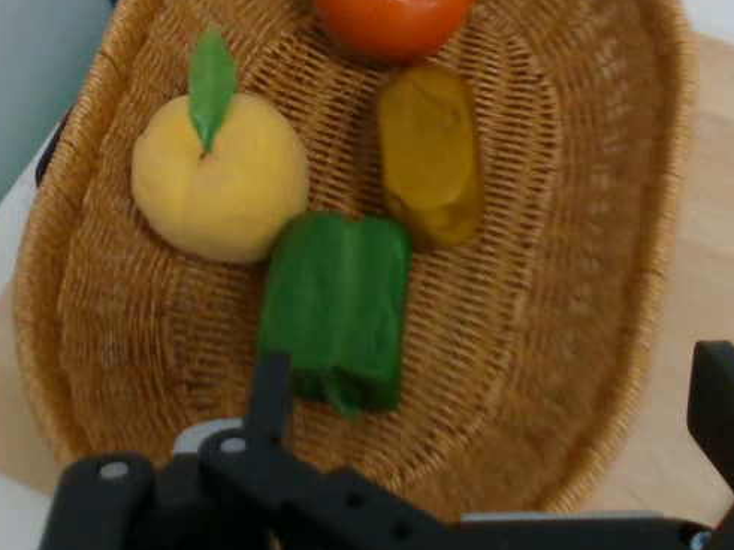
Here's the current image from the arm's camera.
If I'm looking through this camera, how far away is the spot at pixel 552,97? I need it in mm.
about 477mm
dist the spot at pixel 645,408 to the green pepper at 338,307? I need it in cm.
about 16.0cm
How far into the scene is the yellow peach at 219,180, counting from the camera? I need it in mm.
about 390mm
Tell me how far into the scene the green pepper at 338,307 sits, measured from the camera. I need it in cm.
about 37.5cm
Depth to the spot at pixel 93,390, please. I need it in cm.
about 40.6cm
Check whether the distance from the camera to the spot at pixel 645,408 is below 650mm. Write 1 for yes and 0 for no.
1
